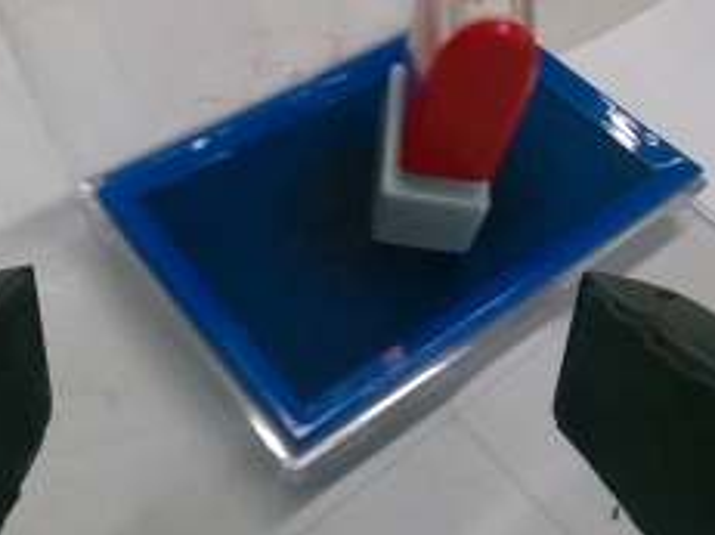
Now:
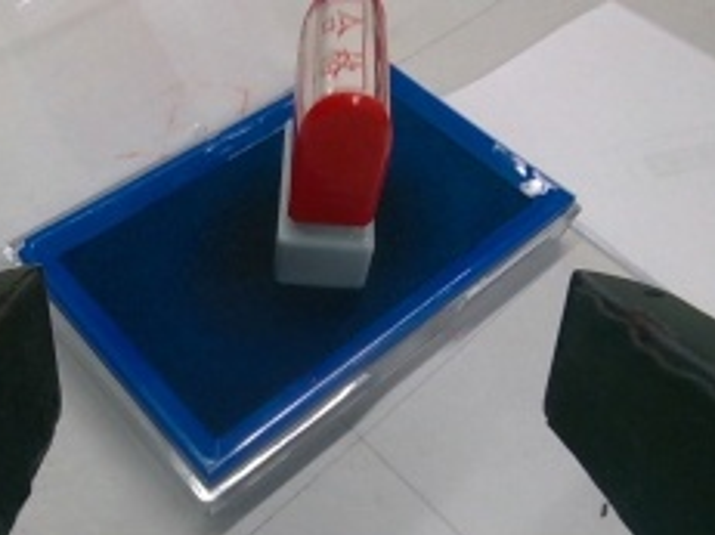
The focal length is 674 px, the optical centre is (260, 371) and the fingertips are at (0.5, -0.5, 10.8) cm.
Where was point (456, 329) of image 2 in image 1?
[562, 305]
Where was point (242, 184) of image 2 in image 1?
[338, 133]
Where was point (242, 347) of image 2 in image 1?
[335, 308]
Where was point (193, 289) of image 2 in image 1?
[283, 241]
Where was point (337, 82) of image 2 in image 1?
[482, 9]
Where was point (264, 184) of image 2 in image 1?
[361, 135]
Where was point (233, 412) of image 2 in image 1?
[324, 376]
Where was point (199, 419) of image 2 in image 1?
[287, 380]
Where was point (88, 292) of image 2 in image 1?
[170, 236]
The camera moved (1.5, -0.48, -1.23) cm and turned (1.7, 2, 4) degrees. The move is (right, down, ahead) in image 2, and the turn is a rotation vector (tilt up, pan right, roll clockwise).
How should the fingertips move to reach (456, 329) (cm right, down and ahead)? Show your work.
Match in image 1: (562, 305)
Lens distortion: small
Corrected for the turn = (562, 305) rotated by (-1.7, -2, -4) degrees = (529, 306)
Parallax in x = 529 − 456 = 73 px
Pixels from centre = 529 − 260 = 269 px
Depth = (focal length × move right − pixels from centre × move ahead) / parallax = (674 × 1.5 − 269 × (-1.23)) / 73 = (1011 − (-330.87)) / 73 = 1341.87 / 73 = 18.4 cm
Right of the camera = (x − centre x) × depth / focal length = (456 − 260) × 18.4 / 674 = 5.4 cm
Down from the camera = (y − centre y) × depth / focal length = (329 − 371) × 18.4 / 674 = -1.1 cm
From the fingertips = (right, down, depth) − fingertips = (5.4, -1.1, 18.4) − (0.5, -0.5, 10.8) = (4.9, -0.6, 7.6) cm
Is that point where the fingertips would close? no
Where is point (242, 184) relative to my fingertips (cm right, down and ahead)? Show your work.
Match in image 1: (338, 133)
Lens distortion: small
Corrected for the turn = (338, 133) rotated by (-1.7, -2, -4) degrees = (298, 152)
Parallax in x = 298 − 242 = 56 px
Pixels from centre = 298 − 260 = 38 px
Depth = (focal length × move right − pixels from centre × move ahead) / parallax = (674 × 1.5 − 38 × (-1.23)) / 56 = (1011 − (-46.74)) / 56 = 1057.74 / 56 = 18.9 cm
Right of the camera = (x − centre x) × depth / focal length = (242 − 260) × 18.9 / 674 = -0.5 cm
Down from the camera = (y − centre y) × depth / focal length = (184 − 371) × 18.9 / 674 = -5.2 cm
From the fingertips = (right, down, depth) − fingertips = (-0.5, -5.2, 18.9) − (0.5, -0.5, 10.8) = (-1.0, -4.7, 8.1) cm
Is that point where the fingertips would close? no
